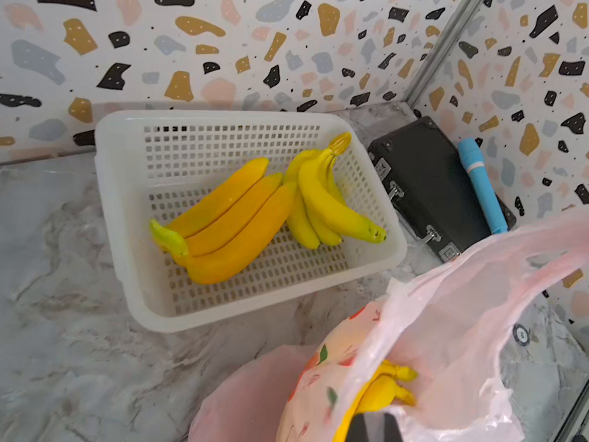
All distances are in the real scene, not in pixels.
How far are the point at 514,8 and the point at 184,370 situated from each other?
0.802m

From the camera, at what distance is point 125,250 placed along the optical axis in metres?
0.408

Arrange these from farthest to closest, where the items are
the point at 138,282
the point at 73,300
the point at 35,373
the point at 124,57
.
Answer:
the point at 124,57, the point at 73,300, the point at 35,373, the point at 138,282

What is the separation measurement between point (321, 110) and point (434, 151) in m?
0.253

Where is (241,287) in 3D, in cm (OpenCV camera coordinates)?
(-6.6, 8.6, 52.3)

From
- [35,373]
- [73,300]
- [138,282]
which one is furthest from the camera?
[73,300]

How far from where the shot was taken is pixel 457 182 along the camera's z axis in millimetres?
672

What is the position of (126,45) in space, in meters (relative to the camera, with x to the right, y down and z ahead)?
(-0.192, -0.196, 0.496)

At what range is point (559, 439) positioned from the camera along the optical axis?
52.7cm

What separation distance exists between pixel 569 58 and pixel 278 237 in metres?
0.610

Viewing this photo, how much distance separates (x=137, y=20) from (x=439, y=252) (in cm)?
54.5

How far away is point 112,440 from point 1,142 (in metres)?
0.357

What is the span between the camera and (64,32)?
17.88 inches

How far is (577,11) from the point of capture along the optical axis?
55.0 cm

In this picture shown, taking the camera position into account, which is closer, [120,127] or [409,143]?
[120,127]

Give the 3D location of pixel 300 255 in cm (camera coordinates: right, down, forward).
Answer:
(1.5, 5.0, 57.0)

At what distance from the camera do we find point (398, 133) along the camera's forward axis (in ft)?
2.280

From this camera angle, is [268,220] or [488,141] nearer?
[268,220]

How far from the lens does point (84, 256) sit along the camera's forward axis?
0.500 metres

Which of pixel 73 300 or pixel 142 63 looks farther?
pixel 142 63

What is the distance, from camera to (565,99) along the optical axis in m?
0.602

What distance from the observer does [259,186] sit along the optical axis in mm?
541

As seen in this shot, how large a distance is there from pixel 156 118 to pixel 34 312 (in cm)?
23.9
